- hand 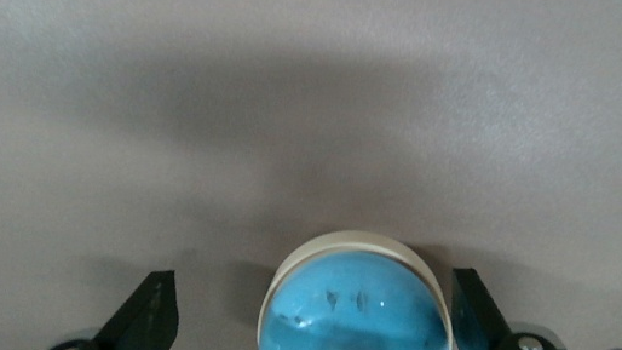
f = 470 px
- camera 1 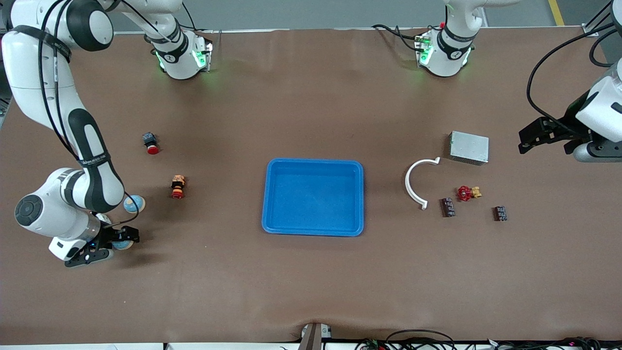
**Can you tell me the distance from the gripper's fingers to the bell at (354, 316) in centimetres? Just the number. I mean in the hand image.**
3.9

